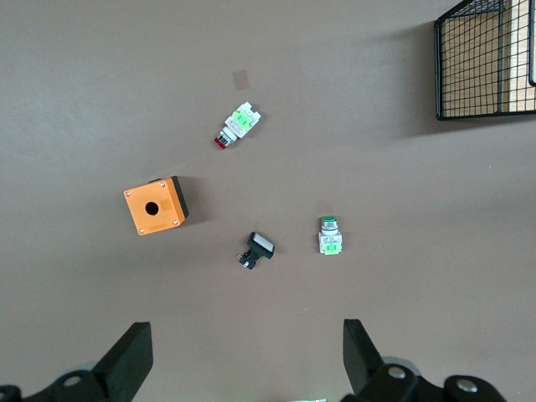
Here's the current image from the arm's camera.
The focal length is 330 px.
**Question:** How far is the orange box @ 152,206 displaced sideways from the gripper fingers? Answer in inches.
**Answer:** left by 7.1

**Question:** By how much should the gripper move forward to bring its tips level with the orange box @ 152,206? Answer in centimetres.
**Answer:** 36.3

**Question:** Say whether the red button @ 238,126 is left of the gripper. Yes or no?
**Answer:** yes

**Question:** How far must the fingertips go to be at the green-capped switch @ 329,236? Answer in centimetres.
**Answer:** 42.3

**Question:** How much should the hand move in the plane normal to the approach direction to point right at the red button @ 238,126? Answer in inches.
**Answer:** left by 1.7, up by 6.1

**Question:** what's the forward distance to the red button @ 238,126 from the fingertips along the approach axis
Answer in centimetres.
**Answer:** 37.9

